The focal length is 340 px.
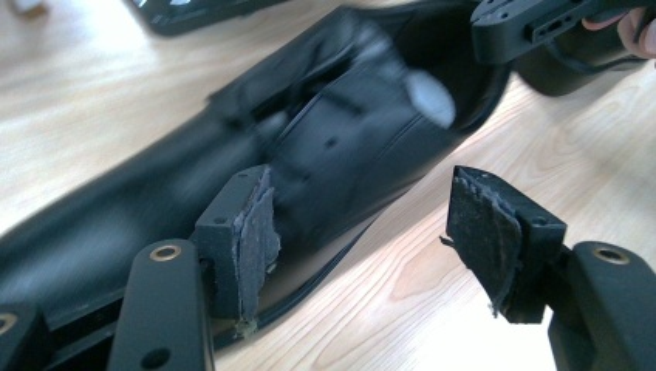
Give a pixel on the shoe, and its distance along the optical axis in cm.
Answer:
(310, 163), 13.7 cm

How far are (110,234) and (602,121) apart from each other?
1.336ft

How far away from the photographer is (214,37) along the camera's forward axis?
240 millimetres

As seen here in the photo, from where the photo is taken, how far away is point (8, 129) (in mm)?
181

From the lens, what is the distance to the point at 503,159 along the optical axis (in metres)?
0.268

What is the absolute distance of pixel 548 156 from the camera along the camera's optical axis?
28.3 cm

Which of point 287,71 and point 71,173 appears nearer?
point 287,71

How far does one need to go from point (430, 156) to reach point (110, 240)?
0.131m

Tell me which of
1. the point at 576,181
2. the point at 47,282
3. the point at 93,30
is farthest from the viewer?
the point at 576,181

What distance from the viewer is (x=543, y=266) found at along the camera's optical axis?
0.073 metres

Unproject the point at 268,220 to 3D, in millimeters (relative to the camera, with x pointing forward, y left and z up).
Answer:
(102, 18, -10)

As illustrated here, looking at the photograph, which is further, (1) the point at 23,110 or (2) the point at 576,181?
(2) the point at 576,181

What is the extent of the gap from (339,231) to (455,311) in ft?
0.363

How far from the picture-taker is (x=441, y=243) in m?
0.223

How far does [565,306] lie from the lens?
6.8 cm

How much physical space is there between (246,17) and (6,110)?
6.34 inches

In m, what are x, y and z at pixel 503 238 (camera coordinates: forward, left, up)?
(0.079, -0.041, -0.013)

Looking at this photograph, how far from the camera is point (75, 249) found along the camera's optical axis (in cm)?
12.0
